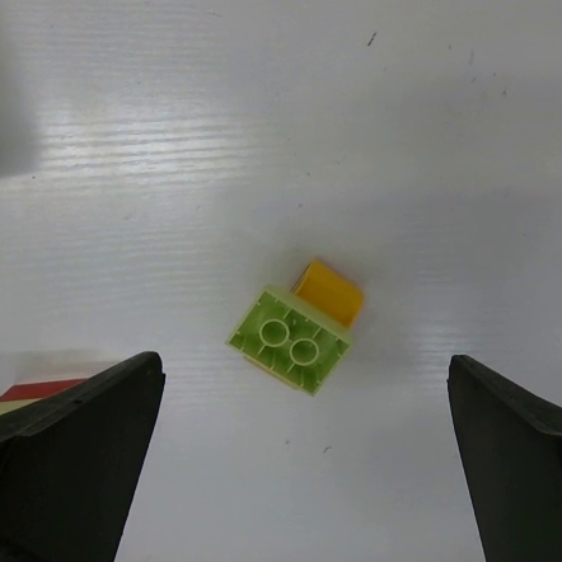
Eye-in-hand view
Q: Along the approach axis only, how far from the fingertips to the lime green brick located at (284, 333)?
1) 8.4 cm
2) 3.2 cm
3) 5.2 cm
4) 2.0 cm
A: 3)
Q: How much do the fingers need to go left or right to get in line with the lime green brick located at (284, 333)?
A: Left by 1.2 cm
